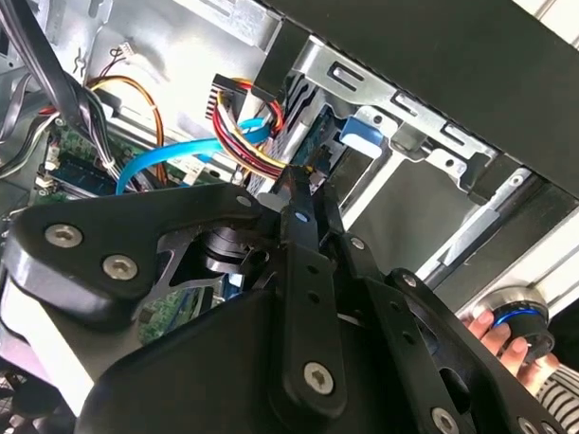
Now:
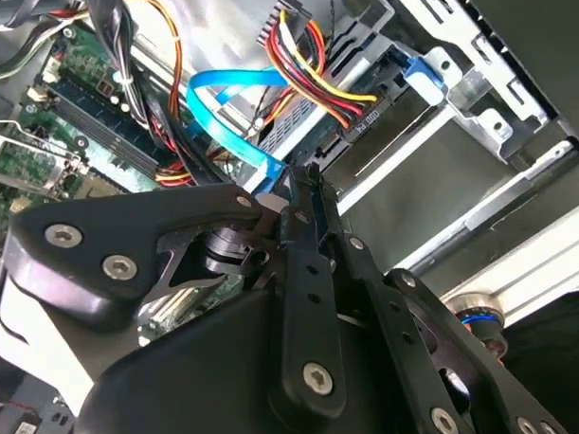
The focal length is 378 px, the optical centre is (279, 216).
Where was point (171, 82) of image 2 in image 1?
[157, 145]
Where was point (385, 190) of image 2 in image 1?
[380, 213]
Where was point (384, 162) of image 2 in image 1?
[346, 213]
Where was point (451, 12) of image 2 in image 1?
[362, 80]
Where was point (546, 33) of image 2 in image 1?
[461, 81]
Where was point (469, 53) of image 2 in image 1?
[392, 110]
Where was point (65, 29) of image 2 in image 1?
[56, 120]
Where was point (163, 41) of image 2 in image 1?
[144, 109]
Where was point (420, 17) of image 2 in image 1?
[331, 89]
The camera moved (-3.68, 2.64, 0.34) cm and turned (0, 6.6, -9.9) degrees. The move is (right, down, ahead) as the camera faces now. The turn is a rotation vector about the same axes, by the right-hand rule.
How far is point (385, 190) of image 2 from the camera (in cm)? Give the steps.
Match in image 1: (380, 213)
Lens distortion: small
Corrected for the turn = (380, 213) rotated by (0, -6.6, 9.9) degrees = (334, 226)
Shift in x = 334 - 385 = -51 px
Pixels from centre = 334 - 279 = 55 px
Depth = (focal length × move right - pixels from centre × move ahead) / shift = (378 × (-3.68) - 55 × 0.34) / (-51) = (-1391.04 - 18.7) / (-51) = -1409.74 / (-51) = 27.6 cm
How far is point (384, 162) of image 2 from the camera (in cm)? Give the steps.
Match in image 1: (346, 213)
Lens distortion: small
Corrected for the turn = (346, 213) rotated by (0, -6.6, 9.9) degrees = (302, 221)
Shift in x = 302 - 384 = -82 px
Pixels from centre = 302 - 279 = 23 px
Depth = (focal length × move right - pixels from centre × move ahead) / shift = (378 × (-3.68) - 23 × 0.34) / (-82) = (-1391.04 - 7.82) / (-82) = -1398.86 / (-82) = 17.1 cm
